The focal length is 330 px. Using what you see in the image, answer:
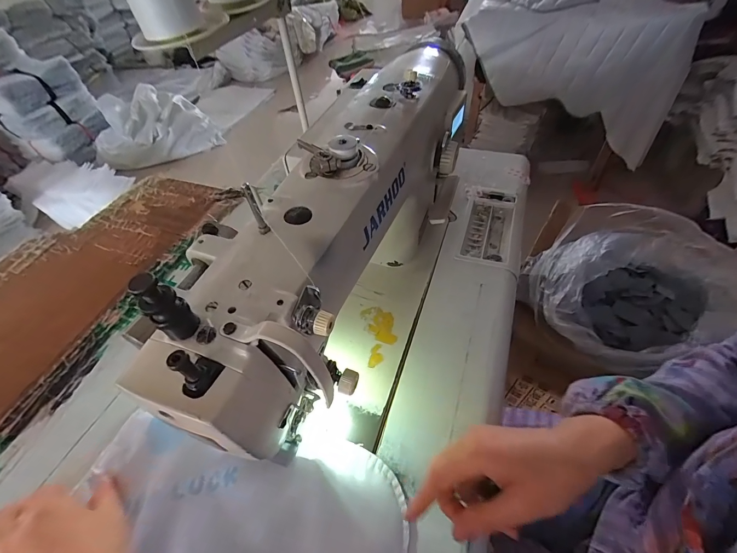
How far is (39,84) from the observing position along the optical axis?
192.4 centimetres

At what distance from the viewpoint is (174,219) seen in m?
0.604

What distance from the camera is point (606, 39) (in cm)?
121.7

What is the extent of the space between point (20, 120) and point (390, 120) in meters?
2.664

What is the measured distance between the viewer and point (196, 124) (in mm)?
2350

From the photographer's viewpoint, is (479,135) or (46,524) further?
(479,135)

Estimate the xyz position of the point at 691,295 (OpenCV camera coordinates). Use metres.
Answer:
(0.699, 0.042, 0.715)

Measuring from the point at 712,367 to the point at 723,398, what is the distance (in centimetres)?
3.5

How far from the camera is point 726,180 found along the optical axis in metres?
1.178

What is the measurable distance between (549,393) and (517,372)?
3.60 inches

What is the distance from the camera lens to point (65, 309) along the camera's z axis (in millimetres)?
489

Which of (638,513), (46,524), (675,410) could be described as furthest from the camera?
(638,513)

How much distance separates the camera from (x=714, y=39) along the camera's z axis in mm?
1559

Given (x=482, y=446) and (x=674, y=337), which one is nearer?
(x=482, y=446)

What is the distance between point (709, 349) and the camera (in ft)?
1.118

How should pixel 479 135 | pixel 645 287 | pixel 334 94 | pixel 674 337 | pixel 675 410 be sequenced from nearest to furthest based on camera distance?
pixel 675 410, pixel 674 337, pixel 645 287, pixel 479 135, pixel 334 94

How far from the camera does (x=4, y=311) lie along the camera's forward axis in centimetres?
49.2

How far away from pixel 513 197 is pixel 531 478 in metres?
0.463

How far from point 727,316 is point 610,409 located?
646 millimetres

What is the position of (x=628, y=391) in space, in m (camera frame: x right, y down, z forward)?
(0.232, 0.103, 0.294)

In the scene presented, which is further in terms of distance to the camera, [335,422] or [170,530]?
[335,422]

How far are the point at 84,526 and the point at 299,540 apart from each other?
173 millimetres

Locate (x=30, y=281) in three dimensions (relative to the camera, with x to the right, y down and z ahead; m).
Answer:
(-0.542, 0.007, 0.529)
